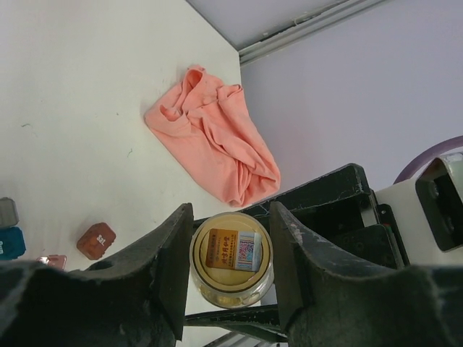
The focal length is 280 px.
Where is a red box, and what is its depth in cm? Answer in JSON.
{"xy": [98, 238], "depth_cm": 32.7}
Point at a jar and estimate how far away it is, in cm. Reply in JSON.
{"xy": [228, 288], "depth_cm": 12.8}
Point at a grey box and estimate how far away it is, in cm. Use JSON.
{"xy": [9, 213], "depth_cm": 25.9}
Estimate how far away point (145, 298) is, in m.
0.068
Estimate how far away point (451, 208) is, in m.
0.134
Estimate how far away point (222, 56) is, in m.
0.725
